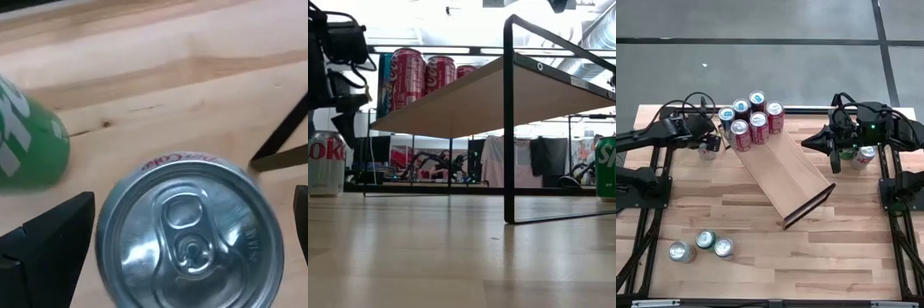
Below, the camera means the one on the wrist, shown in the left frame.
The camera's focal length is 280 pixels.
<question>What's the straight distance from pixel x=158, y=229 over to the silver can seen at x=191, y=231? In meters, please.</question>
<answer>0.009 m</answer>
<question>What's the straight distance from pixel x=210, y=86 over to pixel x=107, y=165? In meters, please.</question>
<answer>0.102 m</answer>
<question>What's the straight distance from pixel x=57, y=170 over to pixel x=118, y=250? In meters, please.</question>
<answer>0.122 m</answer>
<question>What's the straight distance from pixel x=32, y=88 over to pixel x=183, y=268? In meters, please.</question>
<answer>0.197 m</answer>
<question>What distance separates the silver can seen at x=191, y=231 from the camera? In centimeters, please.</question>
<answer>7.6 cm</answer>
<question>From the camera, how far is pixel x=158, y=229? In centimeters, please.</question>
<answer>7.7 cm</answer>
